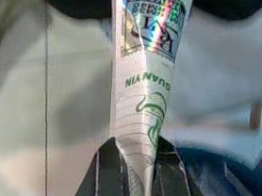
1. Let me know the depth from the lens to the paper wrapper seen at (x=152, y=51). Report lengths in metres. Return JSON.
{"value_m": 0.107}
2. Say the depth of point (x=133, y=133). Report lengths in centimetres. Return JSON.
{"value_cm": 9.8}
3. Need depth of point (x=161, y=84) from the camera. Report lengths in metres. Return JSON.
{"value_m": 0.102}
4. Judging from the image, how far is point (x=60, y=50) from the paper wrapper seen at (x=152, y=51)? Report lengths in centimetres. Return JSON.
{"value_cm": 95.8}
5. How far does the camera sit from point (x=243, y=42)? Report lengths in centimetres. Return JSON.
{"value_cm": 57.0}
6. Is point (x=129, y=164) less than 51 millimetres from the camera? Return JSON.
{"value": false}
